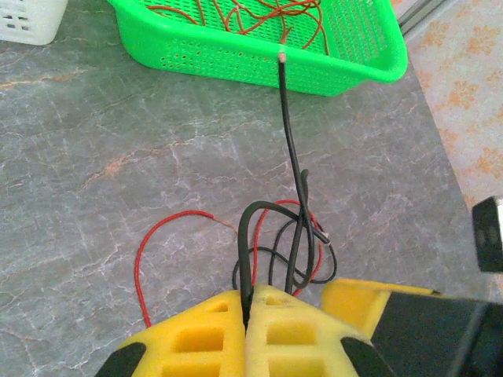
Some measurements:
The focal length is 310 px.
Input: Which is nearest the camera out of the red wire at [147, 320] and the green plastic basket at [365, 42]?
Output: the red wire
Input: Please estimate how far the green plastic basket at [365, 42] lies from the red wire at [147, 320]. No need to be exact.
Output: 45 cm
